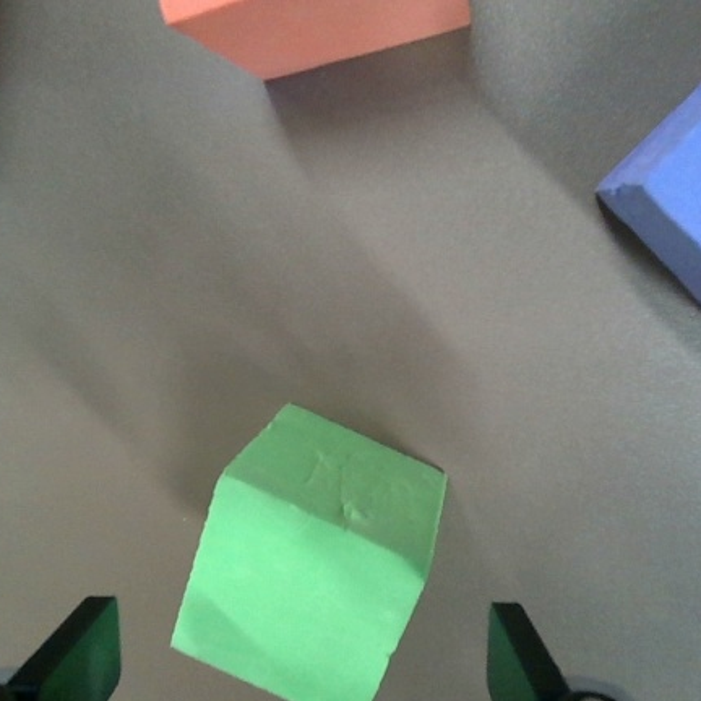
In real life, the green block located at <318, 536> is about 0.082 metres long.
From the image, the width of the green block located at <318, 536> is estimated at 0.058 metres.
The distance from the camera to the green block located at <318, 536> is 0.160 metres.
